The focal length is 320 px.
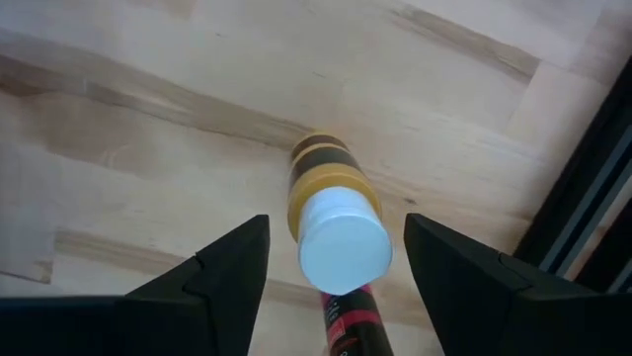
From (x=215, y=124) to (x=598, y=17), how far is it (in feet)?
0.691

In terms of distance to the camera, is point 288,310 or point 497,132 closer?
point 497,132

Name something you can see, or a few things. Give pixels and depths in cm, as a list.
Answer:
- black frame rail (583, 168): 18.5 cm

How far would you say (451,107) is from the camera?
179mm

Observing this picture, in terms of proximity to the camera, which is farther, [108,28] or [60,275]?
[60,275]

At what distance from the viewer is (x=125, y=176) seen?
7.15 inches

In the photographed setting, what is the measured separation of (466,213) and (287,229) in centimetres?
11.2

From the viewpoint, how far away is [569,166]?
0.633 ft

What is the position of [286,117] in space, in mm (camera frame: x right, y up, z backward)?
(-15, 32, -176)

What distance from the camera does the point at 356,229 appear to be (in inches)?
3.44

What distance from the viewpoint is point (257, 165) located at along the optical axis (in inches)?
7.25

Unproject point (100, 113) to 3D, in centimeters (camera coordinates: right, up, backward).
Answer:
(-11.4, 3.3, -17.0)

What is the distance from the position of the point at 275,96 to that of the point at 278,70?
0.53 inches

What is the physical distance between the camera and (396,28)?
164 millimetres

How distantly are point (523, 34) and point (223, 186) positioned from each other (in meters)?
0.183

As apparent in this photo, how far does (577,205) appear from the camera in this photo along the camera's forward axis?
0.599ft

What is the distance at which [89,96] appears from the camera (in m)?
0.167

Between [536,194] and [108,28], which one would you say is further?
[536,194]
